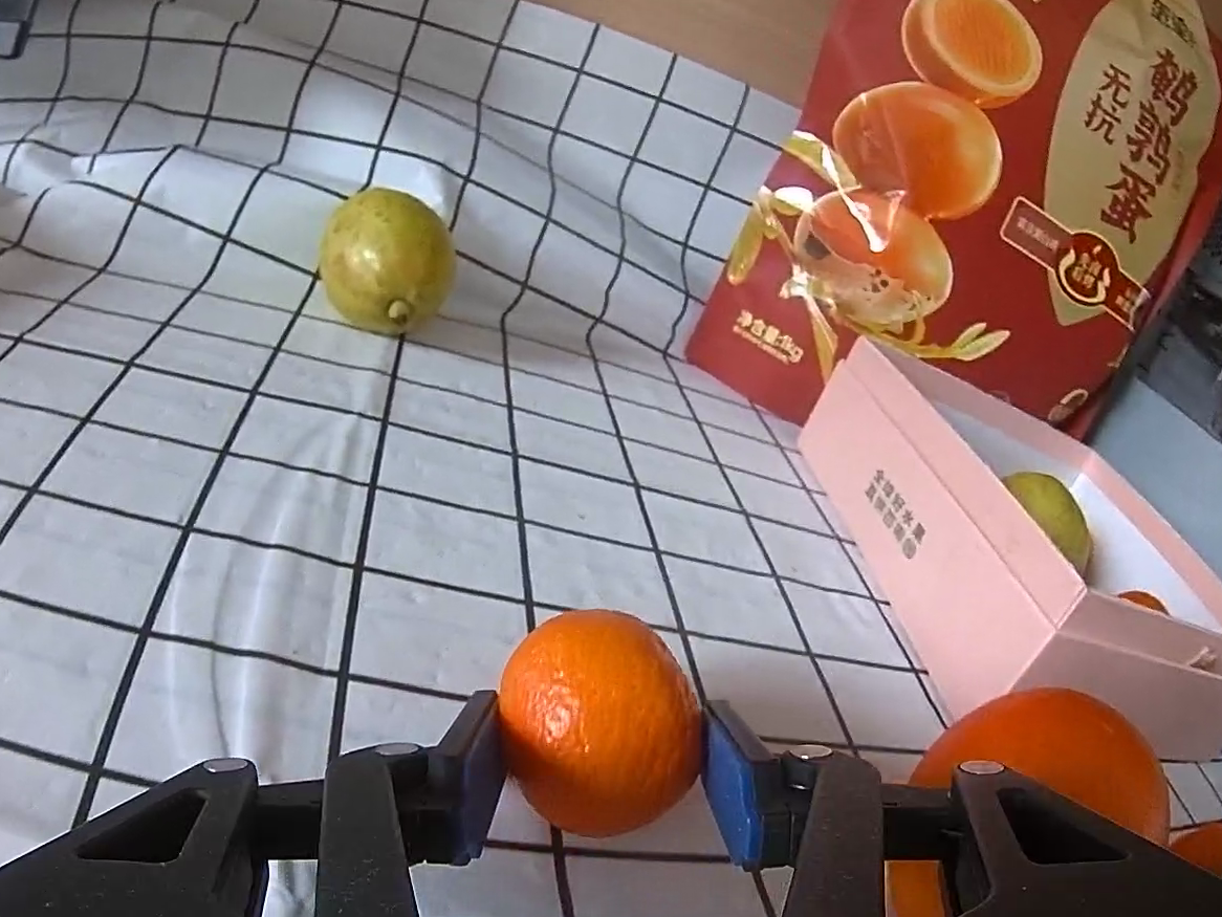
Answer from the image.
If someone viewed this photo upside down, would the large orange @ [598, 708] look higher than the small orange @ [1216, 846] to them? Answer: No
In a swap of the small orange @ [1216, 846] and the large orange @ [598, 708], is the large orange @ [598, 708]'s trip across the image toward the left or right? Answer: Right
Seen from the camera, does reaching the small orange @ [1216, 846] from its left put the hand between the large orange @ [598, 708] and the small orange @ [1216, 846]? Answer: Yes
